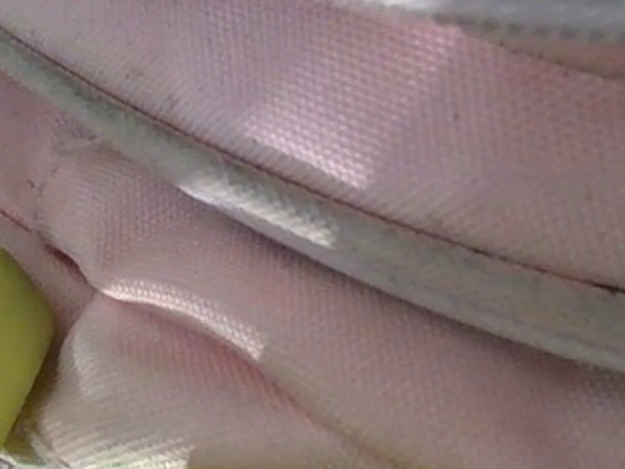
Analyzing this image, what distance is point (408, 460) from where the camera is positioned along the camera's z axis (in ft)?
0.23

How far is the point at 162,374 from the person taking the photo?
0.285 feet

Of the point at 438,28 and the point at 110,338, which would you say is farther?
the point at 110,338

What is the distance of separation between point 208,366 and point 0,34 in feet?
0.17

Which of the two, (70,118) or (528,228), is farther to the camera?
(70,118)

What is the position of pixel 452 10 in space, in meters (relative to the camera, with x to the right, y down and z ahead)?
(0.011, -0.017, 0.059)

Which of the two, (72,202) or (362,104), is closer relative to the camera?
(362,104)

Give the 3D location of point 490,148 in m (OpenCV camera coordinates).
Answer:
(0.015, -0.007, 0.064)

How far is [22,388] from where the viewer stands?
9.6 cm

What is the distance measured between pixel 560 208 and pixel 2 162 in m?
0.08

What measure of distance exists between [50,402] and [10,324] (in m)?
0.01

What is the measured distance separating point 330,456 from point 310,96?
0.04 meters

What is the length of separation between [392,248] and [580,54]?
0.02 metres

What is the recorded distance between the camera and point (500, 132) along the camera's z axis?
0.209ft

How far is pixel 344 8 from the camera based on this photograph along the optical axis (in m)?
0.07

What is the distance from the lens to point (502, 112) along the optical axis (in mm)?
63

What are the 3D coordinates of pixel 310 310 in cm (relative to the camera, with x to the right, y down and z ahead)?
(0.0, 0.7, 7.8)

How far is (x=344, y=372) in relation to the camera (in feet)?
0.24

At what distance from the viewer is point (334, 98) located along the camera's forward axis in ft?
0.23

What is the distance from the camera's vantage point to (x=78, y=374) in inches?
3.69
